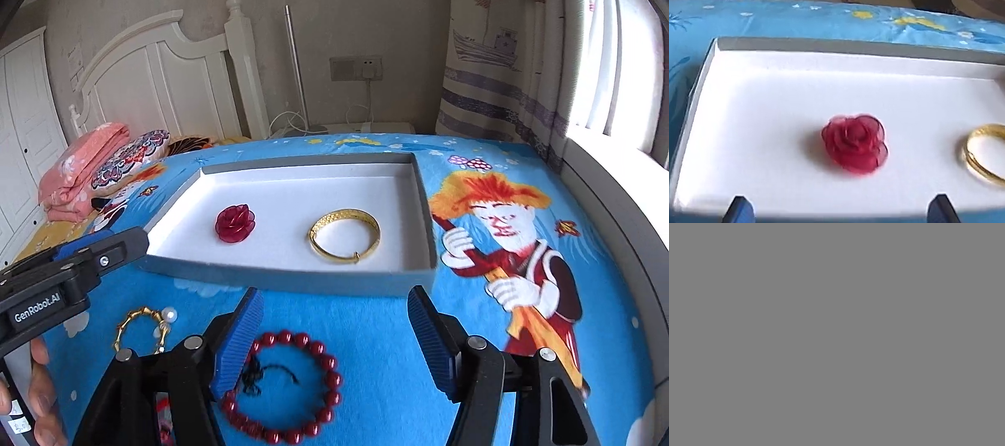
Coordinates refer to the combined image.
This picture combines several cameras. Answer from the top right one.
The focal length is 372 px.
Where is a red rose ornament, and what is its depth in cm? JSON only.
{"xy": [854, 144], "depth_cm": 23.6}
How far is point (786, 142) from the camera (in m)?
0.257
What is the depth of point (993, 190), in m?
0.246
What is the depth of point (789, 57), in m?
0.314
